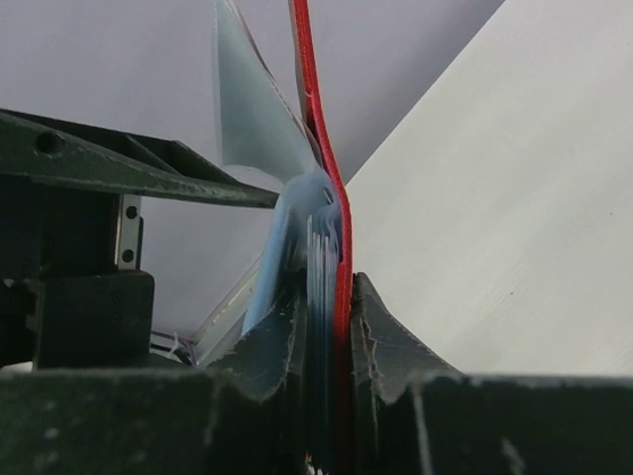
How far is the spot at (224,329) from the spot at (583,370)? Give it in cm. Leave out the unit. 52.8
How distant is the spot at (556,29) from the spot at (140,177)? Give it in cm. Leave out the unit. 54.1
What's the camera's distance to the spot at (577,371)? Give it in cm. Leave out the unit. 40.2
